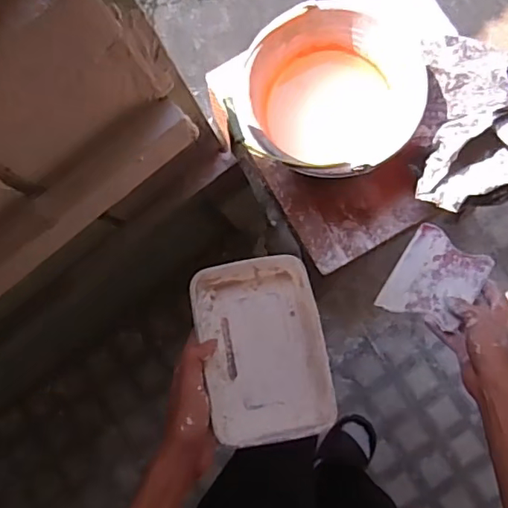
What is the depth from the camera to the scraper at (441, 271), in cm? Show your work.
Opposite edges: (437, 226), (388, 311)
Physical span parallel to the image plane ≈ 12.0 cm
Apparent span = √((437 − 388)² + (311 − 226)²) = 98 px
Focal length ≈ 530 px
Depth = focal length × physical span ÷ apparent span = 530 × 12.0 ÷ 98 = 64.9 cm
